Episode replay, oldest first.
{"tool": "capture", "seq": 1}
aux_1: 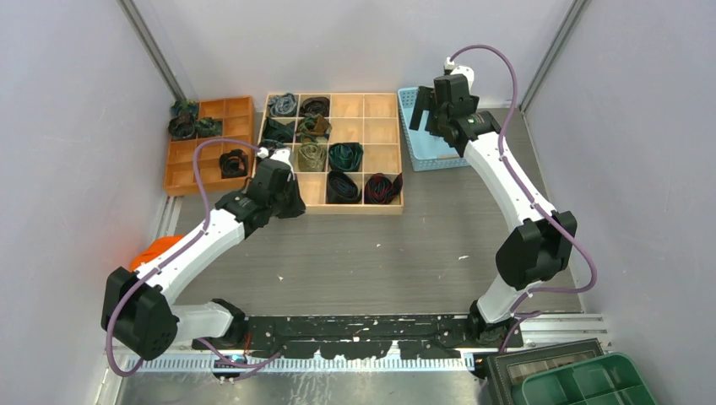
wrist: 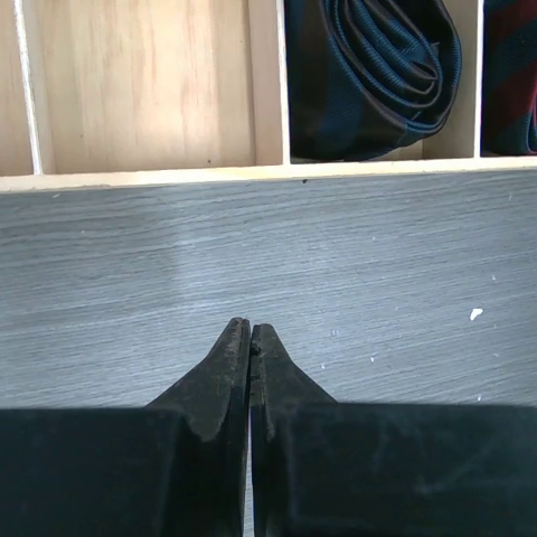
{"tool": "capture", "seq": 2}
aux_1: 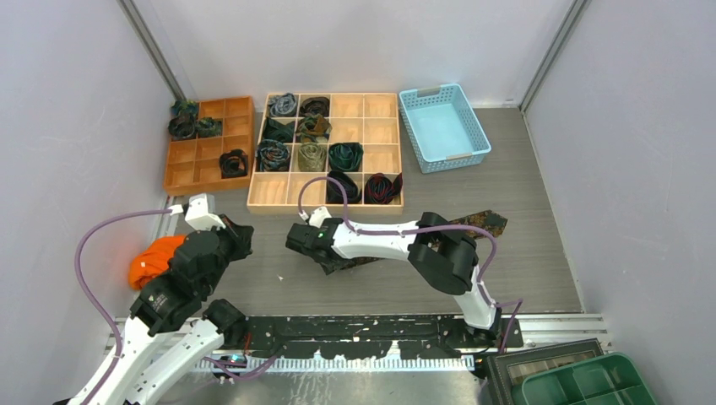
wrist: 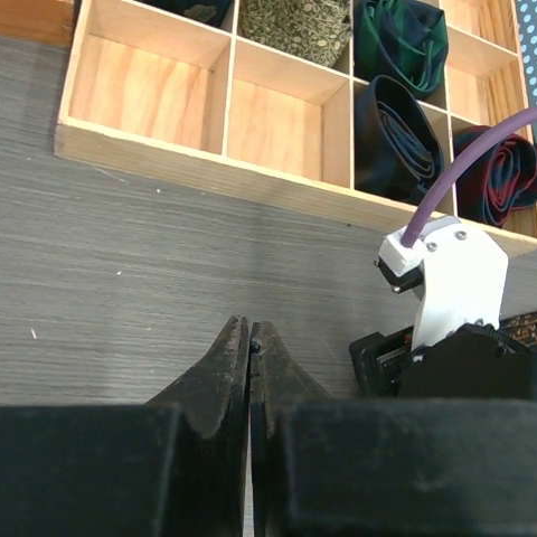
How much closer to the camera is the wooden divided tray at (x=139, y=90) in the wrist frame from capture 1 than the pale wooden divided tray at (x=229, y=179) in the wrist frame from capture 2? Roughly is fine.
12cm
